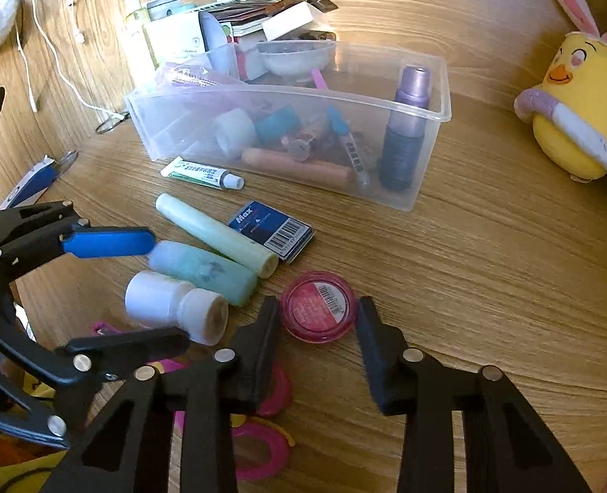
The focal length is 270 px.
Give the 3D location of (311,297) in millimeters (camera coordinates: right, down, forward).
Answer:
(4, 24, 125)

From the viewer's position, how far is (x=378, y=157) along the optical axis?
142mm

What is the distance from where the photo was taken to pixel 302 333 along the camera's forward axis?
0.381 ft

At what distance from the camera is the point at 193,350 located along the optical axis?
122 millimetres

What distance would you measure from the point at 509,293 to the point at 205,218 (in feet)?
0.614

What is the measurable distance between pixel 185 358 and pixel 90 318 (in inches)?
3.39

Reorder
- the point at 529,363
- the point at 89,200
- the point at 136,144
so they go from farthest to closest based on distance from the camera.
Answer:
the point at 136,144, the point at 89,200, the point at 529,363

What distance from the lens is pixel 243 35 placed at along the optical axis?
272 mm

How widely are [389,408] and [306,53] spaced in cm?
30.8

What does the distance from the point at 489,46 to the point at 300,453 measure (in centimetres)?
44.4

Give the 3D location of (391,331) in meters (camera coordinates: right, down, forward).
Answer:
(0.032, 0.031, 0.091)

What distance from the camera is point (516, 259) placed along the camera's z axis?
13.4 cm

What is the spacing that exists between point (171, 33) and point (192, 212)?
0.999 feet

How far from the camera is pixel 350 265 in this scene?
0.146m

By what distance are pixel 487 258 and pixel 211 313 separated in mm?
157

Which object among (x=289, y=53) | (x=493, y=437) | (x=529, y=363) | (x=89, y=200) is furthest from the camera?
(x=289, y=53)

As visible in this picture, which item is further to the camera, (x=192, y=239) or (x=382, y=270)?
(x=192, y=239)

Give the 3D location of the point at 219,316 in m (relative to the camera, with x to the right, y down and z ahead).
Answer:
(-0.038, 0.032, 0.116)

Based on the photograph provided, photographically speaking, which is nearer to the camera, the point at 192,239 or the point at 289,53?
the point at 192,239

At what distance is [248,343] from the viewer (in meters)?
0.086

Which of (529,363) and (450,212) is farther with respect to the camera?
(450,212)

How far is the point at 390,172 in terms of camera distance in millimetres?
147

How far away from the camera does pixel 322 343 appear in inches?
4.77
